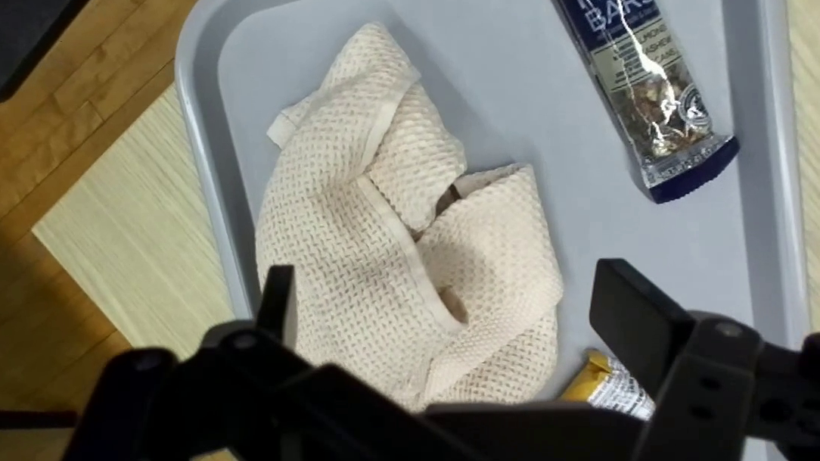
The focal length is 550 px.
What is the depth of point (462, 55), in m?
0.30
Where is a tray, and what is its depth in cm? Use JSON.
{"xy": [502, 53], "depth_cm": 29.4}
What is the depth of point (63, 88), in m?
1.15
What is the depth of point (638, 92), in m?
0.27
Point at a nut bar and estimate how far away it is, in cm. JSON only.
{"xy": [635, 72], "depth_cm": 26.9}
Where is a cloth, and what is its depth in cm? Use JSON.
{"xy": [337, 259], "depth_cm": 27.8}
